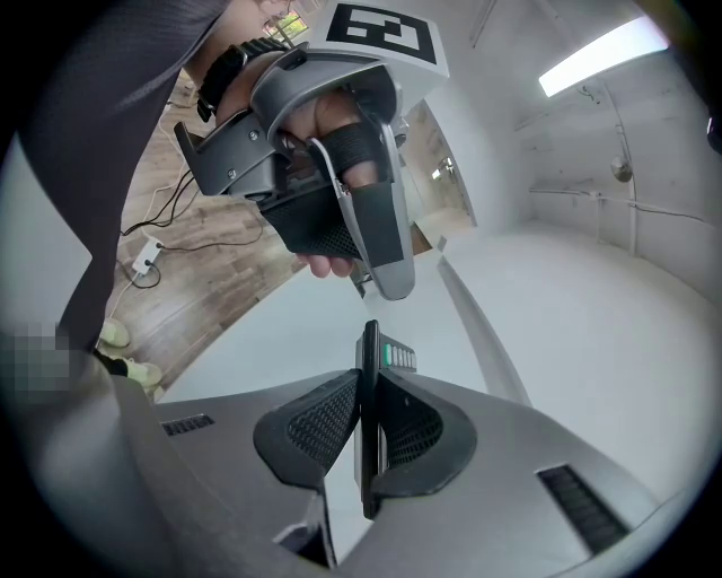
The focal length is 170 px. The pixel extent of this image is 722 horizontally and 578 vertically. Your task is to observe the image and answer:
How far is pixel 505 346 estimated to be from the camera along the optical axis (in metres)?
0.70

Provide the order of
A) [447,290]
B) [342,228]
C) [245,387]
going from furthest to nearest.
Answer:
[447,290] > [245,387] > [342,228]

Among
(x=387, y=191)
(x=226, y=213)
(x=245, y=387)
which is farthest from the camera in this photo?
(x=226, y=213)

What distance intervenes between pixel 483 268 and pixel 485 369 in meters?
0.98

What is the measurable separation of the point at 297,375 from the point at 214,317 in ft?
2.44

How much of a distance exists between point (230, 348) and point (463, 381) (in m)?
1.04

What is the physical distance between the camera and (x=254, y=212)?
4.009 feet

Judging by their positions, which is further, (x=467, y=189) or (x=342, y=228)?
(x=467, y=189)

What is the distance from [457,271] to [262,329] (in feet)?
5.54

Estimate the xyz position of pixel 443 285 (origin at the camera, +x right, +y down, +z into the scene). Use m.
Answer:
(0.849, -0.020, 1.705)

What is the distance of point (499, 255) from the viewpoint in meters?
1.40

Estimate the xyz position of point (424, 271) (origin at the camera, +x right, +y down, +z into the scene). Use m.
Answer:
(0.813, -0.206, 2.191)

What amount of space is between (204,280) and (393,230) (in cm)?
115.3

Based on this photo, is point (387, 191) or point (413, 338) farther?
point (413, 338)

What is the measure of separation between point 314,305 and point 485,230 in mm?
2313

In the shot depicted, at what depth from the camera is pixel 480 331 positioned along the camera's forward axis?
1.01 metres

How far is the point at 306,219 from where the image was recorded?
0.12 meters

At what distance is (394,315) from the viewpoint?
5.575ft

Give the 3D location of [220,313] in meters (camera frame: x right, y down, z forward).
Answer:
(-0.831, 0.153, 0.814)

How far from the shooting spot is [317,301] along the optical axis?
62.0cm

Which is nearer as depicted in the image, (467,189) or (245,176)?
(245,176)

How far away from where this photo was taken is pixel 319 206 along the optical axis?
0.12 metres

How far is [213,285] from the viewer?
0.82 meters
